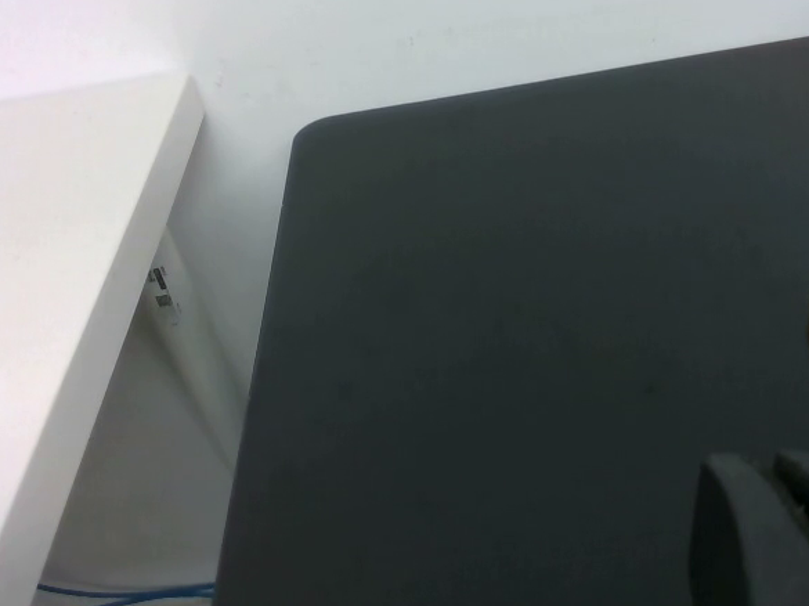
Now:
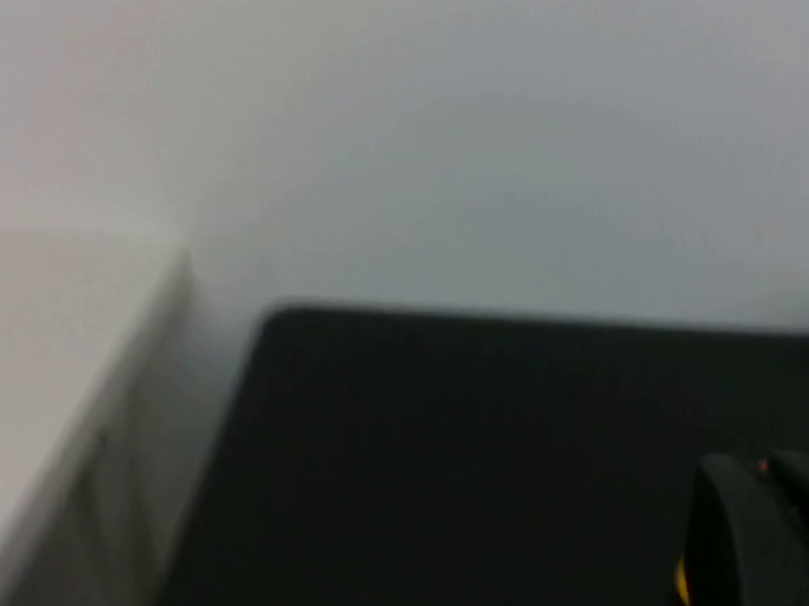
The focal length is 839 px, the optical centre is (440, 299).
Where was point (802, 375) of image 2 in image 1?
out of view
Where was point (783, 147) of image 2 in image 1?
out of view
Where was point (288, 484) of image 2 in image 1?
[360, 282]
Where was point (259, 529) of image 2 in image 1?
[338, 327]
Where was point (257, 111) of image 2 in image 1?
out of view
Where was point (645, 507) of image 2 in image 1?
[758, 227]
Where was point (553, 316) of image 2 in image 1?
[618, 64]
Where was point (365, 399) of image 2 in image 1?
[426, 187]
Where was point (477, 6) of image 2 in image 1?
out of view
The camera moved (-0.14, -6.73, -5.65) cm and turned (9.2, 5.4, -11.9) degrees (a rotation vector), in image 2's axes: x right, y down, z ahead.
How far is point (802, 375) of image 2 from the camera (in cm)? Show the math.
Same point in image 1: out of view, so can't triangulate
Depth by eye: about 74.0 cm
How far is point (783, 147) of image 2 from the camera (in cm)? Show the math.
Same point in image 1: out of view, so can't triangulate
Depth by eye: about 68.3 cm
